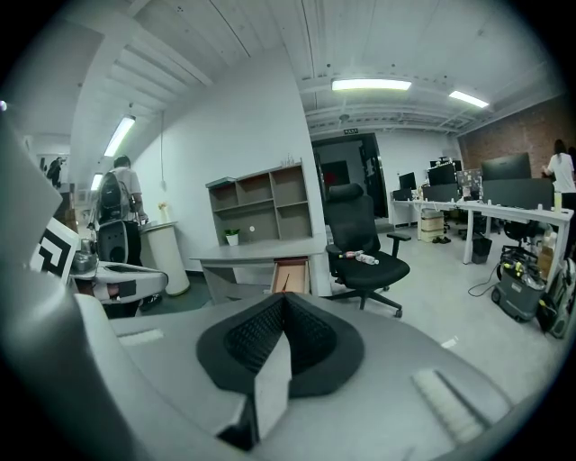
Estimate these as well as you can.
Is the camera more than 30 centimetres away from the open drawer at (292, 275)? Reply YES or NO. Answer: YES
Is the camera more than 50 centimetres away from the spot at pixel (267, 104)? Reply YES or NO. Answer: YES
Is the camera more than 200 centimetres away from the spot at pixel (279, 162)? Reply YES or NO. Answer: NO
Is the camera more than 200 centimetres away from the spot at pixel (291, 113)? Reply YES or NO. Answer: NO
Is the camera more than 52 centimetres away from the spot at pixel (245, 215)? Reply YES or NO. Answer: YES
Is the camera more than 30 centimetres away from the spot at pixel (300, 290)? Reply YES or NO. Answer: YES
